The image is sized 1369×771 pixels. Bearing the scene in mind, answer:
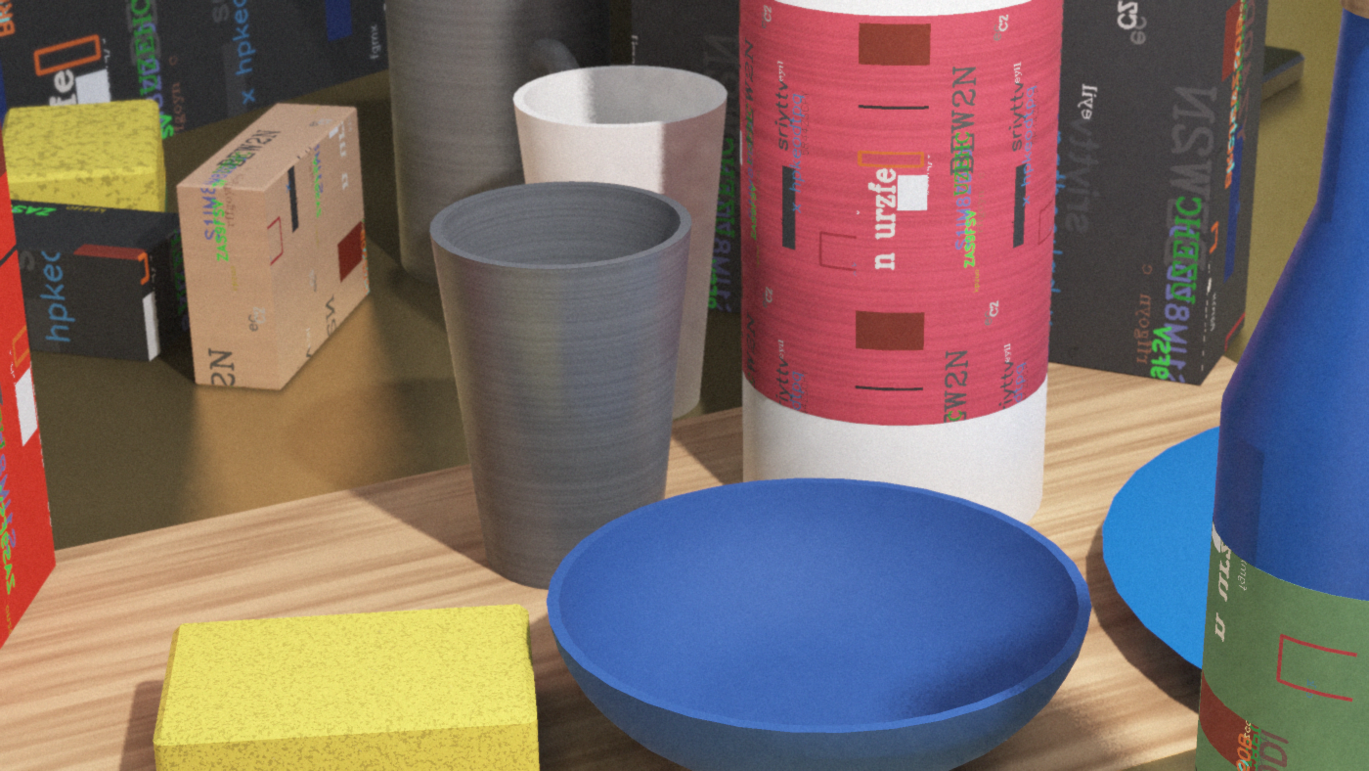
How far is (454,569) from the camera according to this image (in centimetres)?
72.0

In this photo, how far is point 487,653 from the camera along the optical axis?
0.625 meters

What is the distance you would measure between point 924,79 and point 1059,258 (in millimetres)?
180

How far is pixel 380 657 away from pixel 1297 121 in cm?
59.8

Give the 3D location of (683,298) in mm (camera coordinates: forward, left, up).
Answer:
(694, 0, 23)

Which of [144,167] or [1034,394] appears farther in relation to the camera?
[144,167]

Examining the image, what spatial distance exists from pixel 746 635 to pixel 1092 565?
0.357 ft

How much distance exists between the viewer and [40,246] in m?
0.860

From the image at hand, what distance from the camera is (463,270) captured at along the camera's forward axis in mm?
670

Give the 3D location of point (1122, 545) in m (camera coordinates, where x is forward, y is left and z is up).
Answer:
(0.695, -0.118, -0.043)

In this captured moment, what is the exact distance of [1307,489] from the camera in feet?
1.476

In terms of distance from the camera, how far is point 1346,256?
44.5 centimetres

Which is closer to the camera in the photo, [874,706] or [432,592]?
[874,706]

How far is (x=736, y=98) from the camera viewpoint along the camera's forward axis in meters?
0.864

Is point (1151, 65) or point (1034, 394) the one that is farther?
point (1151, 65)

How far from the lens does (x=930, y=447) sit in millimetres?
710

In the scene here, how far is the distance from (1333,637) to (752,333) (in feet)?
0.962

